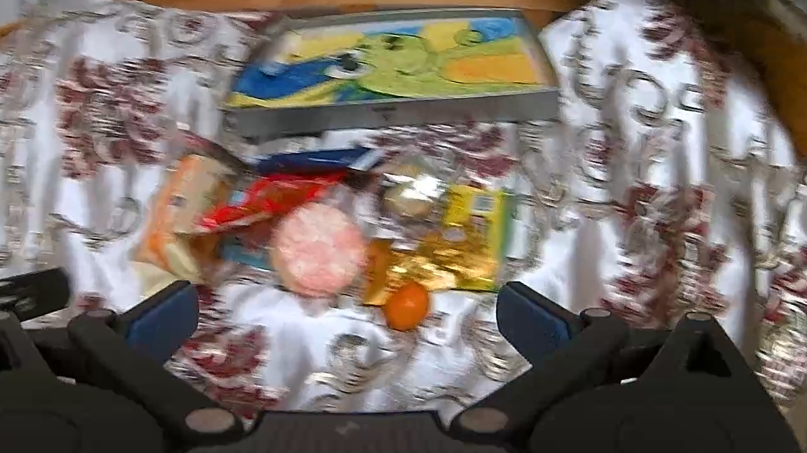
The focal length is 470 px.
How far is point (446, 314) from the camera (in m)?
0.311
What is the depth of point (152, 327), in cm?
9.6
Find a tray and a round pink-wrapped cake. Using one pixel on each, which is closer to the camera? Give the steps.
Tray: at (404, 66), depth ~ 57.0 cm
Round pink-wrapped cake: at (316, 248), depth ~ 35.3 cm
Compare the depths: 35.3 < 57.0
Answer: round pink-wrapped cake
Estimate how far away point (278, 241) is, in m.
0.348
